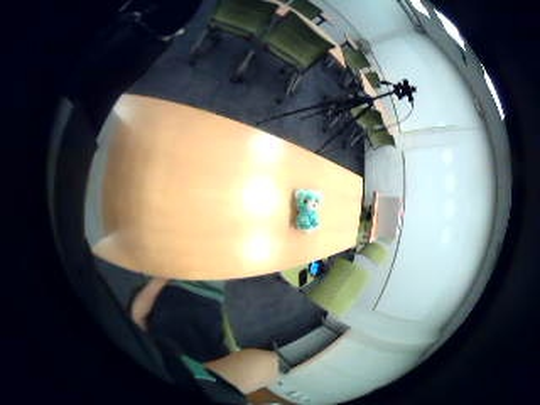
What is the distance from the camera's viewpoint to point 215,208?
12.06 inches

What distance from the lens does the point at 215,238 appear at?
0.308 metres

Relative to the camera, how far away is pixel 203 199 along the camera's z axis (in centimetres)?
29.0

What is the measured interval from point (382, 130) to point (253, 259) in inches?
98.11

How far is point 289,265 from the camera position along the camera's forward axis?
0.448 meters

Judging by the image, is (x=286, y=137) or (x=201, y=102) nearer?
(x=201, y=102)

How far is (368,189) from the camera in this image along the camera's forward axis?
219.3 cm

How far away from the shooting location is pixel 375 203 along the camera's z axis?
0.954 m

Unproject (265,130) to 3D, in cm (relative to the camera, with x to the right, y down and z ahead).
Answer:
(-8.2, -62.6, 116.1)

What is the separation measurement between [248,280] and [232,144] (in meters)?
1.404

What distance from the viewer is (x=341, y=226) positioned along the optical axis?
2.057 feet

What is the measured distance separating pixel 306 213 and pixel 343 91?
3183mm

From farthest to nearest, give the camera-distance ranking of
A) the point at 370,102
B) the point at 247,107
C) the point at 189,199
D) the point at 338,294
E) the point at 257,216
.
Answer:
1. the point at 247,107
2. the point at 338,294
3. the point at 370,102
4. the point at 257,216
5. the point at 189,199

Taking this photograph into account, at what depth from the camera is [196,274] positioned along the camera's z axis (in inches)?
10.96

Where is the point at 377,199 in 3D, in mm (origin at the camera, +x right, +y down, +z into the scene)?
(957, 48, 976)

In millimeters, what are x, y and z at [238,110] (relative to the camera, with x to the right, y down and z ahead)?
(-325, -775, 1009)

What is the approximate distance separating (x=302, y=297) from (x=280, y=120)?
246.0cm

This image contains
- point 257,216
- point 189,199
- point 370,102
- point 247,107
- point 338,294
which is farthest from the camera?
point 247,107

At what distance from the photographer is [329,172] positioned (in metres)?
0.540

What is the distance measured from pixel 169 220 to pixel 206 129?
0.245 meters

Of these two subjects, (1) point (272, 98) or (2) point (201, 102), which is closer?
(2) point (201, 102)

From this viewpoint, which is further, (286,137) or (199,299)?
(286,137)

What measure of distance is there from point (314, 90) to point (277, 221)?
2135 millimetres
